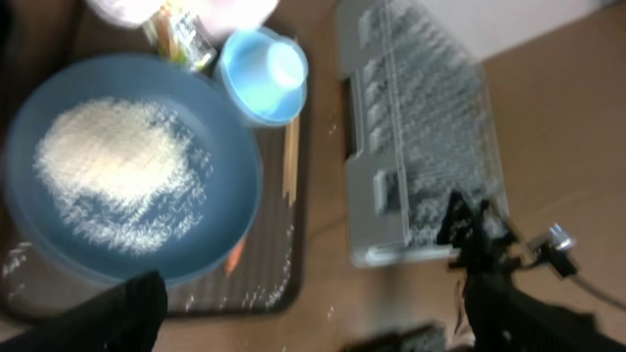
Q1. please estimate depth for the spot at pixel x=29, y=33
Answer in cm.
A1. about 26.6 cm

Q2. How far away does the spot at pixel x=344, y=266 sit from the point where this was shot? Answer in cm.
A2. about 48.1 cm

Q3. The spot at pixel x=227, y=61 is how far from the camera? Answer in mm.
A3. about 359 mm

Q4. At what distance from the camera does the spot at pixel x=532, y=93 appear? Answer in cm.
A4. about 89.5 cm

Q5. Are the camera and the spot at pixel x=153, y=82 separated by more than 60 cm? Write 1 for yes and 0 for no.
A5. 0

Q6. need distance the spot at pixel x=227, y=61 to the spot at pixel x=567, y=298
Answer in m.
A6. about 0.932 m

